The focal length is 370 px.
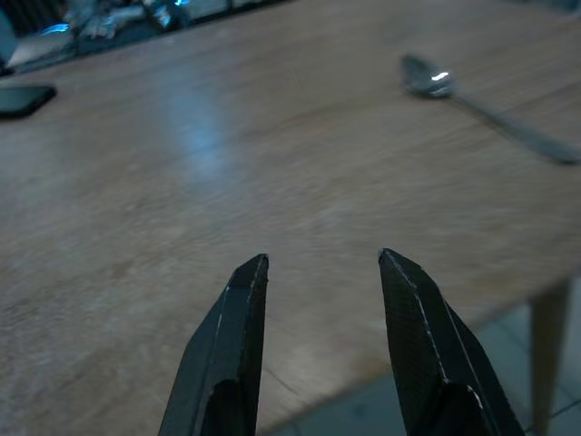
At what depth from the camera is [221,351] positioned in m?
0.069

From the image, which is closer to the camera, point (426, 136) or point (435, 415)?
point (435, 415)

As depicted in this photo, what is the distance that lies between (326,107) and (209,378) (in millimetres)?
287

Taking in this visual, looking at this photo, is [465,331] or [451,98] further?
[451,98]

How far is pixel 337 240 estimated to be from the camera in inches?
8.19

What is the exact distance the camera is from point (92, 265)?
22.5cm

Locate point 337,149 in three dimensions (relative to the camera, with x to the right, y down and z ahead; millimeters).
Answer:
(32, -50, 268)

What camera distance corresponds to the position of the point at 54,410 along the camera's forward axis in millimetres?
161

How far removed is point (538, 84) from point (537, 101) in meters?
0.027

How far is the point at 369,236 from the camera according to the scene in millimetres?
206

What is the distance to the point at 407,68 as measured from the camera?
345 mm

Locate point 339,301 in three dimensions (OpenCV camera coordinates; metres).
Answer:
(0.022, 0.039, 0.178)

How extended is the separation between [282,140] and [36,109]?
1.258 feet

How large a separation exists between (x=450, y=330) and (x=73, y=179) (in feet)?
1.069

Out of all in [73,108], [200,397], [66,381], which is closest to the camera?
[200,397]

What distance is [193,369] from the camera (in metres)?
0.069

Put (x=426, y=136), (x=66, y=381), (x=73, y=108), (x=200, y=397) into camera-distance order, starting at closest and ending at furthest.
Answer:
1. (x=200, y=397)
2. (x=66, y=381)
3. (x=426, y=136)
4. (x=73, y=108)

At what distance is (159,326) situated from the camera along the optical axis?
7.38 inches

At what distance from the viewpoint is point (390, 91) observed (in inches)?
12.52

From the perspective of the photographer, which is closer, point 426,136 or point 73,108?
point 426,136

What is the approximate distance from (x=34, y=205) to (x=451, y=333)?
1.049 ft

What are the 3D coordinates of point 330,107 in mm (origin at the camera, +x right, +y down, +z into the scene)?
(32, -96, 319)

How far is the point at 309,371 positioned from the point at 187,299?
7.9 cm
